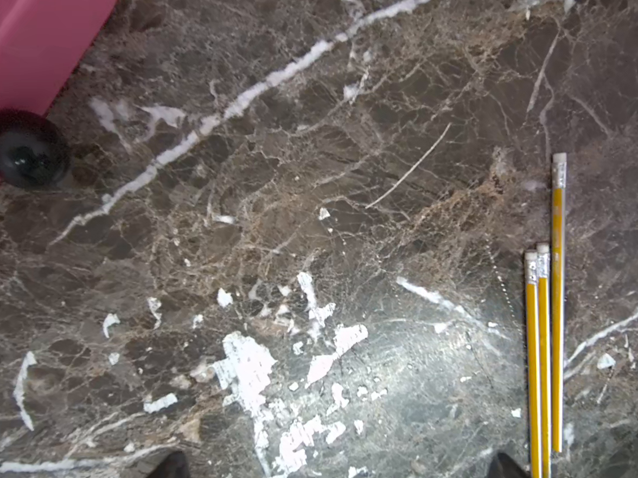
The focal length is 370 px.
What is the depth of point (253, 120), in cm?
19.4
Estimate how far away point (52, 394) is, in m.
0.20
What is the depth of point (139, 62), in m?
0.18
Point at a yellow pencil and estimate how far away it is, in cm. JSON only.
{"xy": [561, 156], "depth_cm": 21.8}
